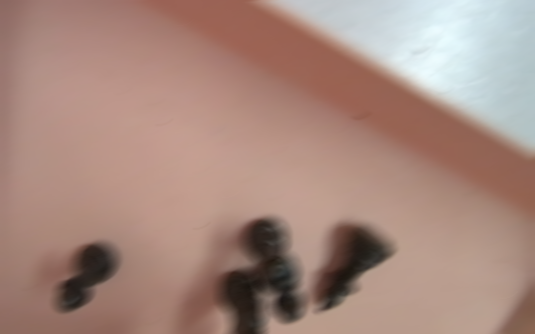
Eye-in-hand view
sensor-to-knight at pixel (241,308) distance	107 millimeters
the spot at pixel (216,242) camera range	112 millimeters
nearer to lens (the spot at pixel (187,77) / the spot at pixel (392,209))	The spot at pixel (187,77)
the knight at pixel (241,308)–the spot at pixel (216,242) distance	21 millimeters
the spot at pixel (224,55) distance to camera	98 millimeters
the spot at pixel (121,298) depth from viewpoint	113 millimeters
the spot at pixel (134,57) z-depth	94 millimeters
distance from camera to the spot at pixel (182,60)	96 millimeters
